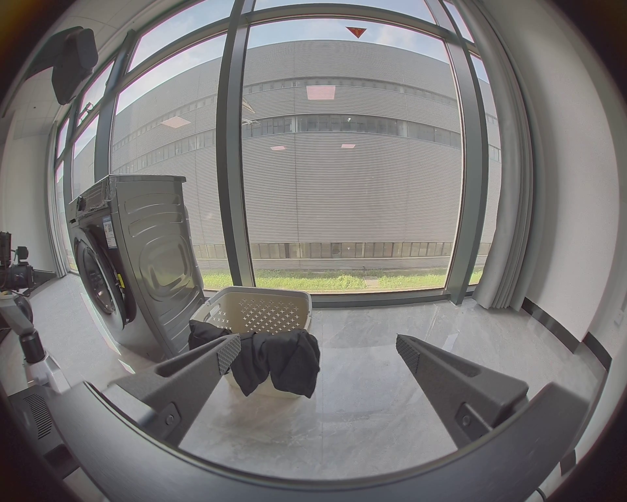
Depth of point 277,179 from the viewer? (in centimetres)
The depth is 90.5 centimetres.

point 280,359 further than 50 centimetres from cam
nope

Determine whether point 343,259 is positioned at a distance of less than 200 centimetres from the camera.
yep

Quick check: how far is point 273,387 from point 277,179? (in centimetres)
Straight line: 97.3 centimetres.

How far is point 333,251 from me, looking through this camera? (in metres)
I'd say 1.033 metres.

